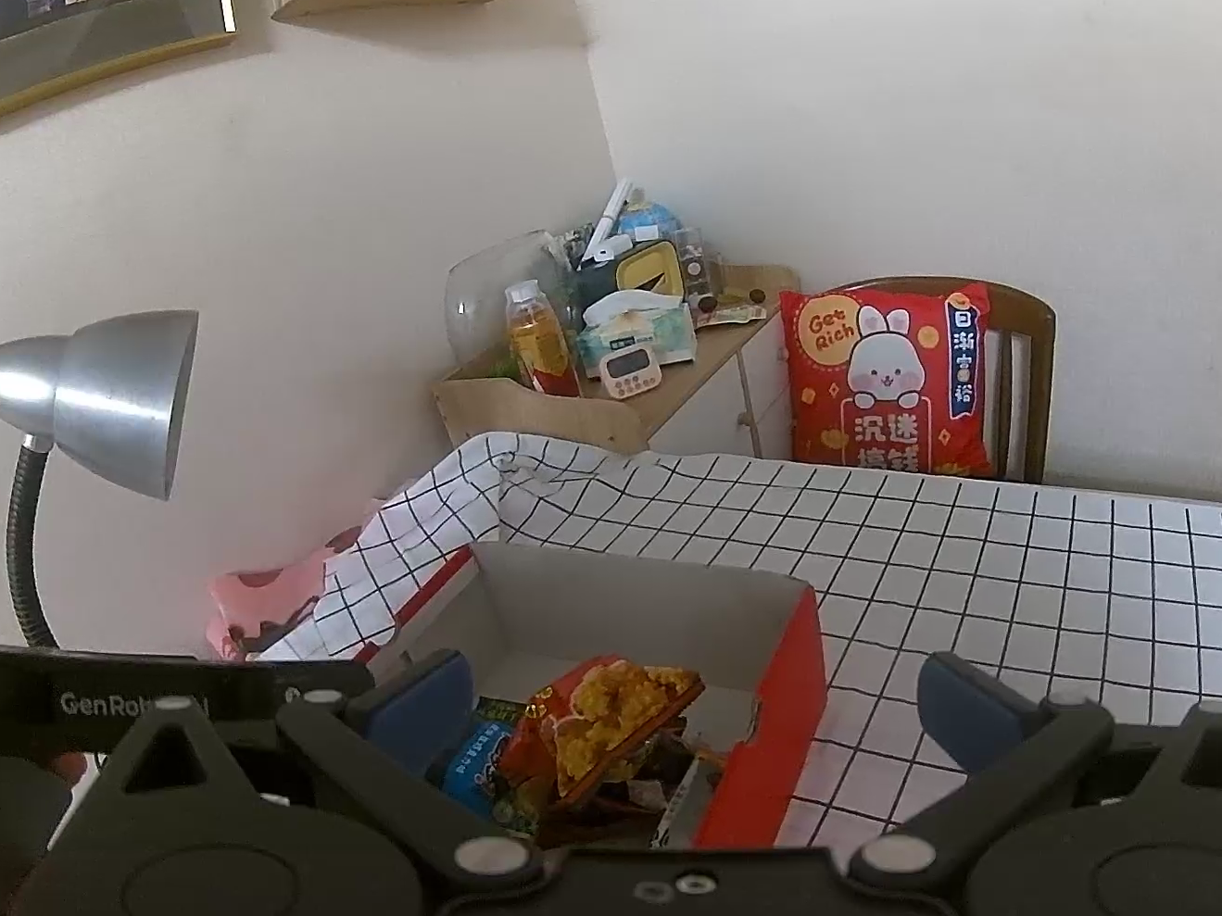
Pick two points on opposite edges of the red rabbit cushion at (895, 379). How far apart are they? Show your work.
Real size ≈ 32.8 cm
Opposite edges: (790, 381), (980, 379)
Size in pixels = √((980 − 790)² + (381 − 379)²) = 190 px
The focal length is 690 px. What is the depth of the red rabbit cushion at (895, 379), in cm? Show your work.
Depth = focal length × real size / size in pixels = 690 × 32.8 / 190 = 119.1 cm
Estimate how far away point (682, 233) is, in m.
1.195
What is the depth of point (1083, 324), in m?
1.040
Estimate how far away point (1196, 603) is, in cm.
43.4
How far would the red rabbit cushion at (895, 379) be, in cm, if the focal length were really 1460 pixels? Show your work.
Depth = focal length × real size / size in pixels = 1460 × 32.8 / 190 = 252.0 cm
